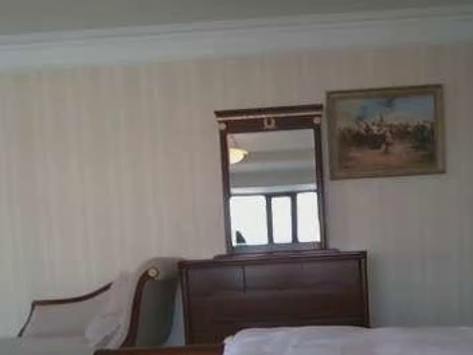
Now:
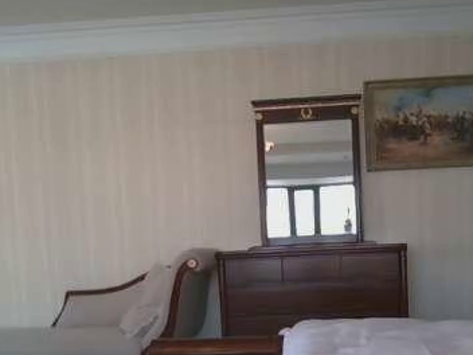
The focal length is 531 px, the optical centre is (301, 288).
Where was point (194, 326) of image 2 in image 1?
[158, 334]
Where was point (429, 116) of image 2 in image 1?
[390, 125]
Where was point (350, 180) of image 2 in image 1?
[313, 189]
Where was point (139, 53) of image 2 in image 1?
[103, 64]
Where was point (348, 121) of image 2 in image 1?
[311, 131]
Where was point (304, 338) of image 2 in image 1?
[238, 346]
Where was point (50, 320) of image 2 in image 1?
[16, 331]
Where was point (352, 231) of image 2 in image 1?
[316, 239]
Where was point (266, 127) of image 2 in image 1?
[230, 136]
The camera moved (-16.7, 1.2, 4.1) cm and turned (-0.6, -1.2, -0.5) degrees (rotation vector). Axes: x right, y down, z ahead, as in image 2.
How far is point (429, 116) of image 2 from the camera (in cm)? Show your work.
Match in image 1: (390, 125)
Lens distortion: small
Without the rotation = (390, 125) rotated by (0.6, 1.2, 0.5) degrees = (403, 119)
Shift in x = 403 − 429 = -26 px
Pixels from centre = 403 − 301 = 102 px
Depth = (focal length × move right − pixels from centre × move ahead) ÷ shift = (531 × (-16.7) − 102 × 4.1) ÷ (-26) = (-8867.7 − 418.2) ÷ (-26) = -9285.9 ÷ (-26) = 357.1 cm
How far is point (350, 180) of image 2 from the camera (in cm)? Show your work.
Match in image 1: (313, 189)
Lens distortion: small
Without the rotation = (313, 189) rotated by (0.6, 1.2, 0.5) degrees = (325, 183)
Shift in x = 325 − 350 = -25 px
Pixels from centre = 325 − 301 = 24 px
Depth = (focal length × move right − pixels from centre × move ahead) ÷ shift = (531 × (-16.7) − 24 × 4.1) ÷ (-25) = (-8867.7 − 98.4) ÷ (-25) = -8966.1 ÷ (-25) = 358.6 cm
